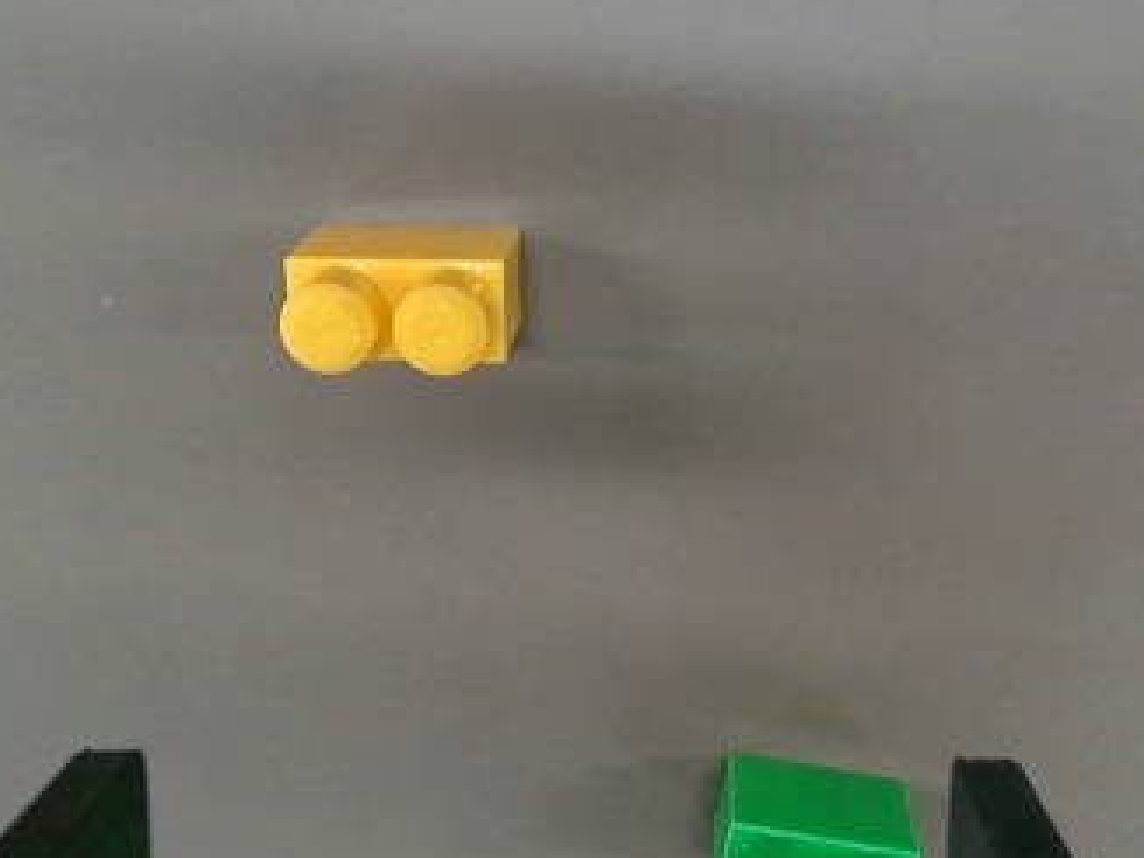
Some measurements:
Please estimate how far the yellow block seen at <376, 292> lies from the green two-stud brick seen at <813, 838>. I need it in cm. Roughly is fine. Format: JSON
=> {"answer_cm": 23}
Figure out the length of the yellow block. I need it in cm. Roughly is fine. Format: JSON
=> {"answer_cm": 6}
